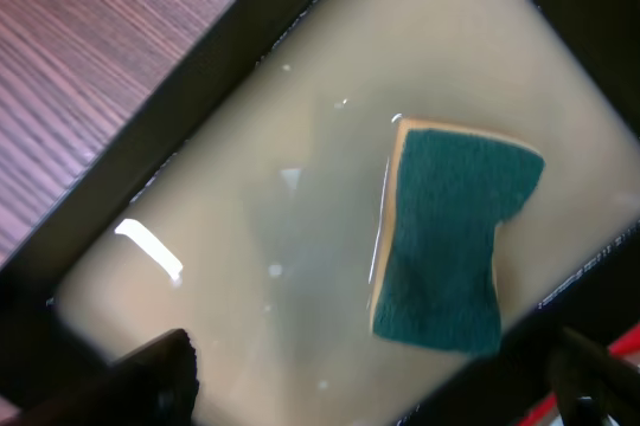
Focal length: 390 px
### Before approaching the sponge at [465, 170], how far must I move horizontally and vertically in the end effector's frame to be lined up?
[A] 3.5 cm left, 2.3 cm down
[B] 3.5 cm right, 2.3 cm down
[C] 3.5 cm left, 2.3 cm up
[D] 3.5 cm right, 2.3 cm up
[D]

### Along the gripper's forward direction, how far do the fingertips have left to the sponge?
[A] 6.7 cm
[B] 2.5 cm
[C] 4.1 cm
[A]

